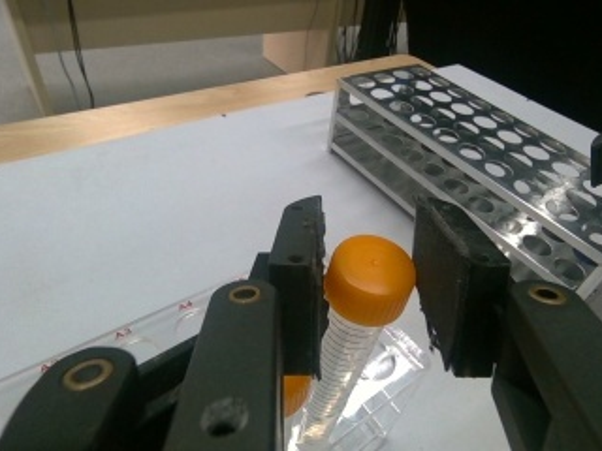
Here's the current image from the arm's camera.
Question: Could you estimate how far the tube located at (356,311) is from the camera? Roughly is fine. Don't use digits.
Answer: nine centimetres

Question: What's the distance to the metal rack located at (503,160) from the camera position? Roughly is fine. Don't use digits.
Answer: twenty-seven centimetres

Question: please estimate depth for the surface at (435,139)
Roughly is fine. Don't use digits.
Answer: twenty-eight centimetres

Question: The surface at (550,175) further away than the surface at (514,318)?
Answer: yes

Question: Which would the camera see as farther away: the surface at (315,27) or the surface at (377,119)?
Answer: the surface at (315,27)

